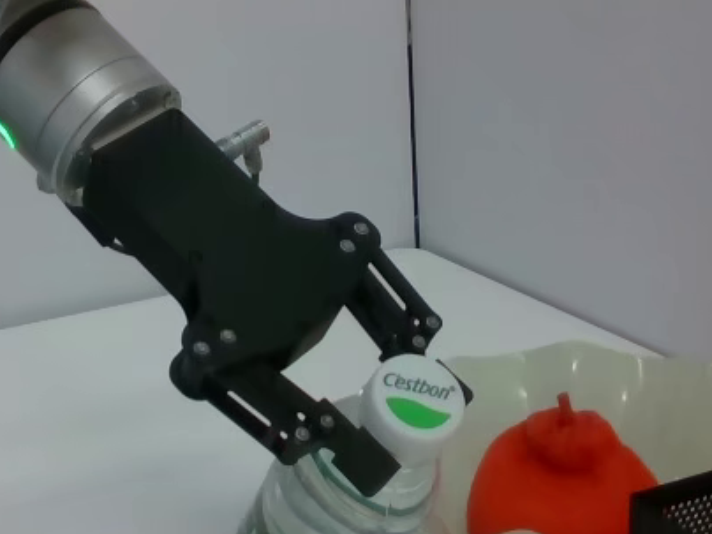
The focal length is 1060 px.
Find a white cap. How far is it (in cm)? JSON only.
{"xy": [411, 409], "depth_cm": 37.0}
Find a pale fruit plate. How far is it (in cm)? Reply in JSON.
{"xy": [689, 416], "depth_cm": 56.9}
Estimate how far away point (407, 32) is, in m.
0.933
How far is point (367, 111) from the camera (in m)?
0.945
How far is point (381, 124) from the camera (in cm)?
95.4
